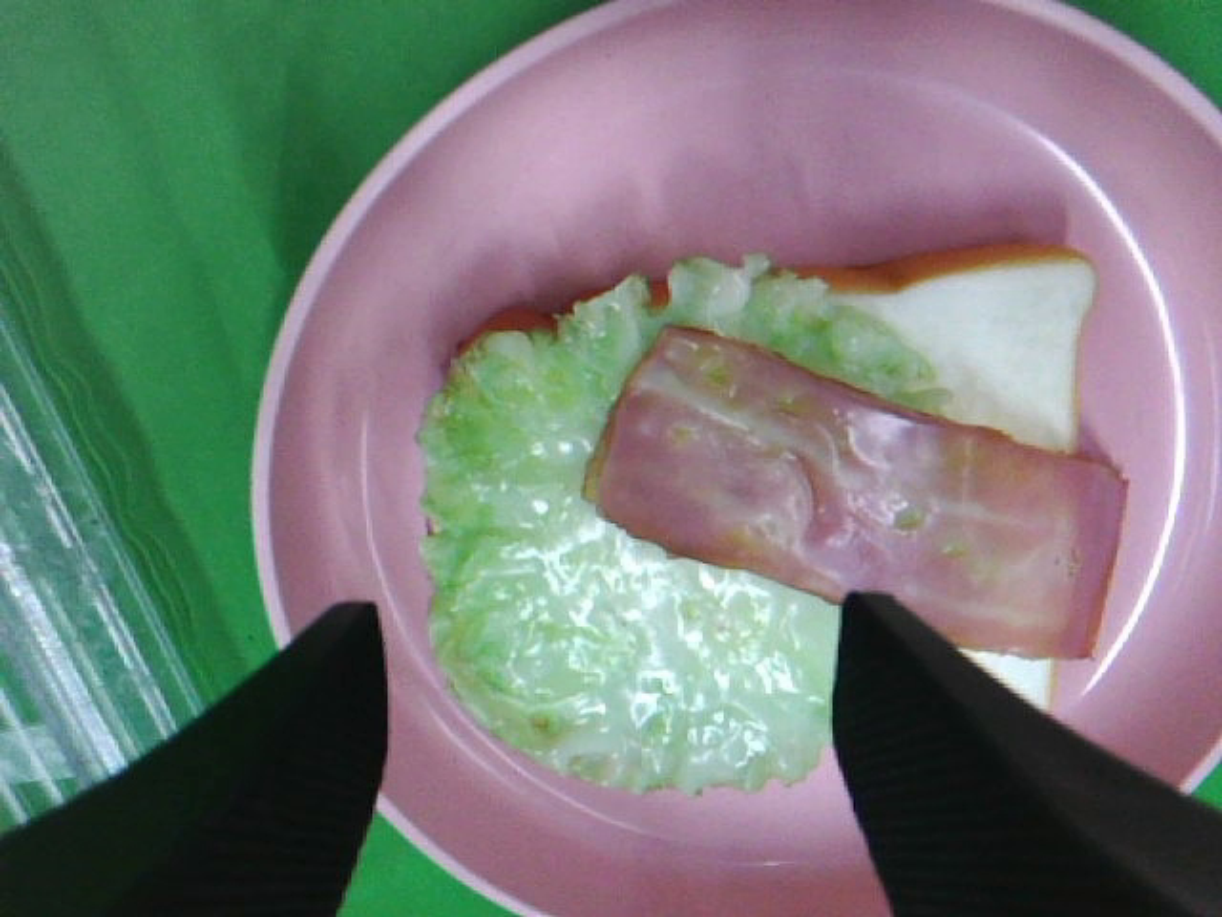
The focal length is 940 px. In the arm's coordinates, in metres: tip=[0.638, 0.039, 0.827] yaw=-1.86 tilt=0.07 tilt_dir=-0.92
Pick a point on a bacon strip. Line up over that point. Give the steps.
Bacon strip: pixel (736, 459)
Going straight down, the gripper lands at: (588, 477)
Error right in the image ~ 0.028 m
Error up in the image ~ 0.005 m
Image right, in the arm's axes = (cos(yaw), sin(yaw)) = (cos(-1.86), sin(-1.86)) = (-0.285, -0.958)
Image up, in the arm's axes = (-sin(yaw), cos(yaw)) = (0.958, -0.285)
Move = error right * image right + error up * image up = 0.028 * (-0.285, -0.958) + 0.005 * (0.958, -0.285) = (-0.003, -0.028) m
Target = tip + move = (0.638, 0.039) + (-0.003, -0.028) = (0.635, 0.011) m
Distance to move = sqrt((-0.003)**2 + (-0.028)**2) = 0.028 m
Lined up before the move (within 0.02 m)? 0.028 >= 0.02, so no
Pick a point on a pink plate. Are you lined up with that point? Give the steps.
Pink plate: pixel (655, 132)
Going straight down, the gripper lands at: (588, 477)
Error right in the image ~ 0.011 m
Error up in the image ~ 0.064 m
Image right, in the arm's axes = (cos(yaw), sin(yaw)) = (cos(-1.86), sin(-1.86)) = (-0.285, -0.958)
Image up, in the arm's axes = (-sin(yaw), cos(yaw)) = (0.958, -0.285)
Move = error right * image right + error up * image up = 0.011 * (-0.285, -0.958) + 0.064 * (0.958, -0.285) = (0.058, -0.029) m
Target = tip + move = (0.638, 0.039) + (0.058, -0.029) = (0.696, 0.010) m
Distance to move = sqrt(0.058**2 + (-0.029)**2) = 0.065 m
Lined up (within 0.02 m)? 0.065 >= 0.02, so no
